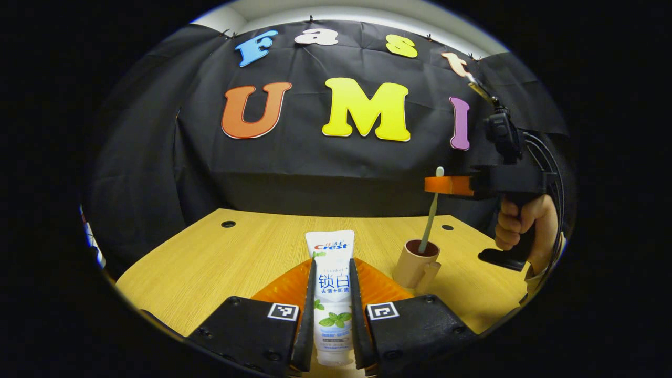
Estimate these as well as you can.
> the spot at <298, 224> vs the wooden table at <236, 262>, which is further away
spot at <298, 224>
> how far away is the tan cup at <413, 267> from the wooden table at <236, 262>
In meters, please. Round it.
0.37
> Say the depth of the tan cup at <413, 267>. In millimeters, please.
240
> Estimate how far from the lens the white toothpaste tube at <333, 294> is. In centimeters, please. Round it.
9
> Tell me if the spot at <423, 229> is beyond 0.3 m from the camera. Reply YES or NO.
YES
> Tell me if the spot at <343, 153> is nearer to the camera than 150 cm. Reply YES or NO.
YES
